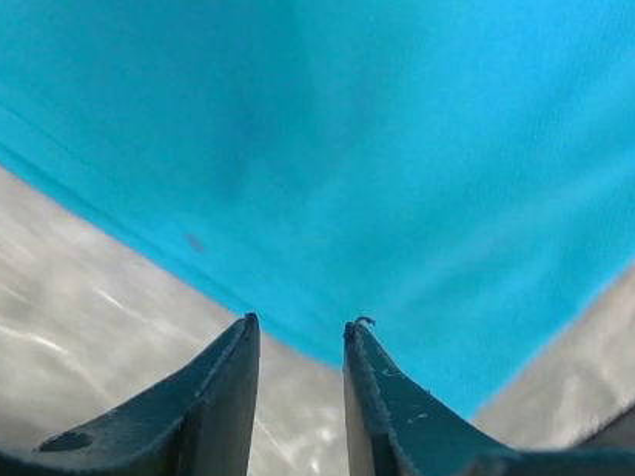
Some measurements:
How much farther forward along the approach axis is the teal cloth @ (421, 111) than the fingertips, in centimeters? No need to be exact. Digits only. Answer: 7
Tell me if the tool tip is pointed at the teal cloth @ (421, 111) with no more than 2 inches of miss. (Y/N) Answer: Y
